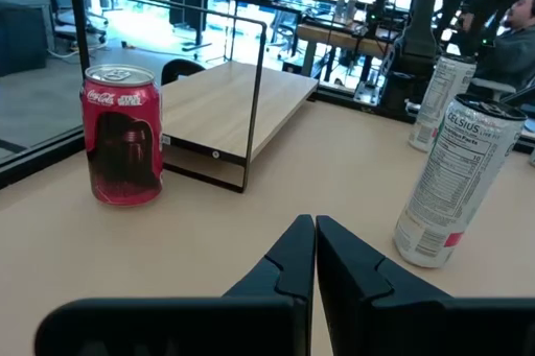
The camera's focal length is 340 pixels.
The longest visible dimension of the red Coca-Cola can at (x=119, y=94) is 0.125 metres.
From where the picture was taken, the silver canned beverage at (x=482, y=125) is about 0.256 metres away.
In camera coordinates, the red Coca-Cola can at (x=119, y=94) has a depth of 0.265 metres.
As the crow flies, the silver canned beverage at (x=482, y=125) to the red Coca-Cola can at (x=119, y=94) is 0.282 metres.
